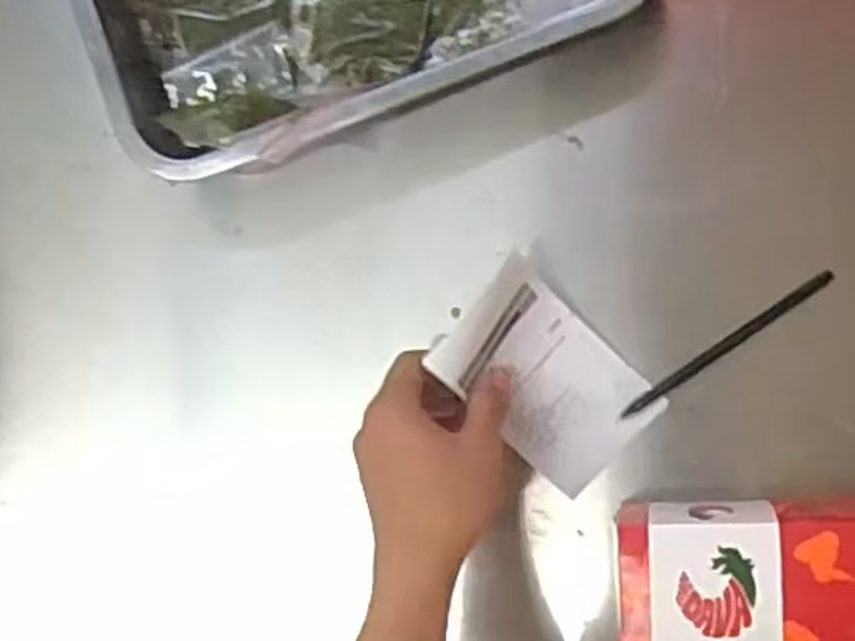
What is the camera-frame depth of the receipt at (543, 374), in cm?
52.7
